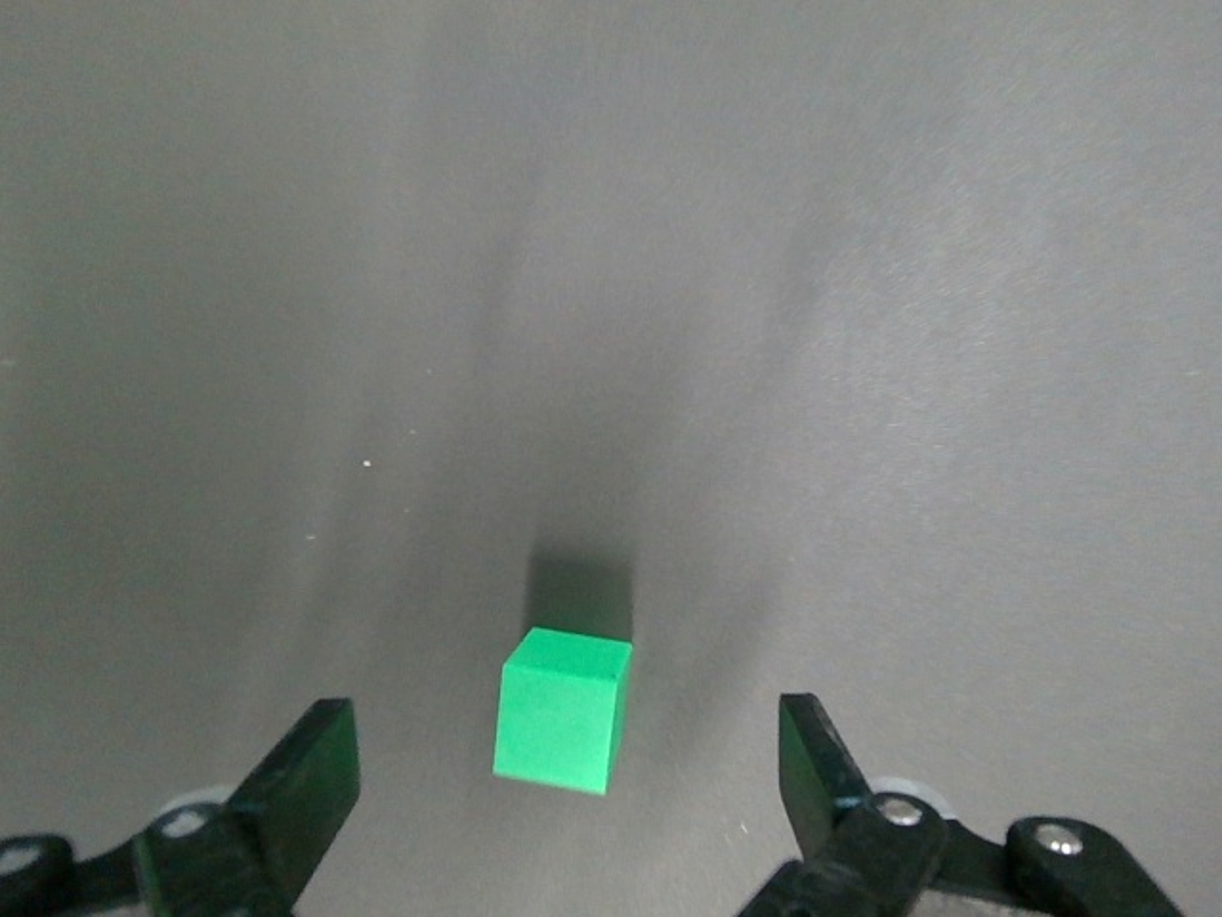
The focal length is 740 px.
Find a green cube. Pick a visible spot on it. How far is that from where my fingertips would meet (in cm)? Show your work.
Where the fingertips would meet: at (570, 746), depth: about 16.4 cm
Green cube: at (562, 679), depth: about 21.5 cm
Ahead = object depth - fingertip depth = 21.5 - 16.4 = 5.1 cm
Right of the fingertips: about -0.6 cm
Down from the fingertips: about -0.1 cm
Distance = sqrt(ahead^2 + right^2 + down^2) = sqrt(5.1^2 + (-0.6)^2 + (-0.1)^2) = 5.1 cm
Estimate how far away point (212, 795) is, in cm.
27.0
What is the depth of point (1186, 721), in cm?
22.8
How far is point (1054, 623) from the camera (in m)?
0.230
